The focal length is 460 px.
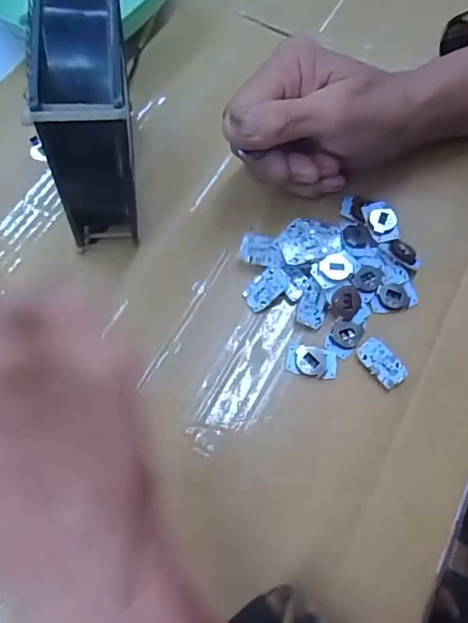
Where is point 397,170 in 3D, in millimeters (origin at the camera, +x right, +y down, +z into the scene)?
(116, -99, 328)

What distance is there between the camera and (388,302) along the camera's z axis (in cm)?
29.2

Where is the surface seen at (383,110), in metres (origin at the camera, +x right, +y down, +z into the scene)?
(0.085, -0.114, 0.264)

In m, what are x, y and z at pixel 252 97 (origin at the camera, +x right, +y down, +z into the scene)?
(0.010, -0.118, 0.257)

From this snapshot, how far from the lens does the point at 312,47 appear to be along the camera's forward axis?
254 mm

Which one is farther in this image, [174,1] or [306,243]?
[174,1]

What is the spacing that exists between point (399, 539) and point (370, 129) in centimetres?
23.4

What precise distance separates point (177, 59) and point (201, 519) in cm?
34.0

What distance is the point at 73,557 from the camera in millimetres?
140

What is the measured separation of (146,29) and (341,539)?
388 millimetres

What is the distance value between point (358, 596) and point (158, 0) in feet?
1.397

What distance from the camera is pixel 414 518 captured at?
0.270m

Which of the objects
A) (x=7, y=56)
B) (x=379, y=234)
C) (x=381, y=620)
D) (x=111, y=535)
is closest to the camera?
(x=111, y=535)

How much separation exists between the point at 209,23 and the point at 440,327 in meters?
0.303

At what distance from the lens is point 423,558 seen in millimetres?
256

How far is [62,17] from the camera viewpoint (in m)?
0.225

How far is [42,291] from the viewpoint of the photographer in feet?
0.994

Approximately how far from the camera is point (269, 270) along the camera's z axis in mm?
291

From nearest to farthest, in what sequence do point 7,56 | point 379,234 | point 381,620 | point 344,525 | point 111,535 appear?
point 111,535
point 381,620
point 344,525
point 379,234
point 7,56

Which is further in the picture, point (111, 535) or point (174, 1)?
point (174, 1)

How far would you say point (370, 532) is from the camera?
0.268 metres

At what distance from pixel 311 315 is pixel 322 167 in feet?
0.303

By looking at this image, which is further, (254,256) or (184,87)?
(184,87)
